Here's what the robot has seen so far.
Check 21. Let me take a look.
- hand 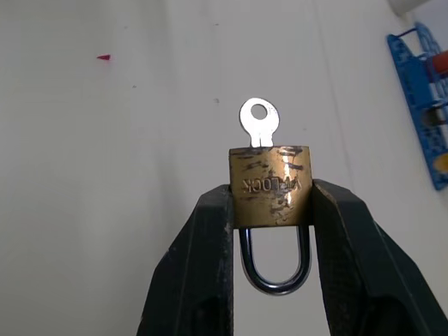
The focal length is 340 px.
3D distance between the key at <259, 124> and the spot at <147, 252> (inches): 3.4
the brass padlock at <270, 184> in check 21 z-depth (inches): 3.7
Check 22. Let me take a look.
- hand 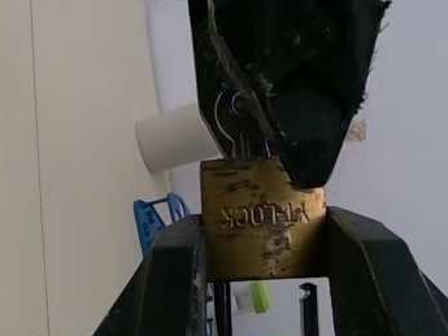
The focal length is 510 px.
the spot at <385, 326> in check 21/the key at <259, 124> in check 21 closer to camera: spot at <385, 326> in check 21
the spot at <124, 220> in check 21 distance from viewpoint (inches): 6.0
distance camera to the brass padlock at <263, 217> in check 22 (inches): 3.8
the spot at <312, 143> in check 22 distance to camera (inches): 3.4
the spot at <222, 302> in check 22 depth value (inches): 4.3
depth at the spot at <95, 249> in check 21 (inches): 5.5
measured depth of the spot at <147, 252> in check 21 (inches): 6.2
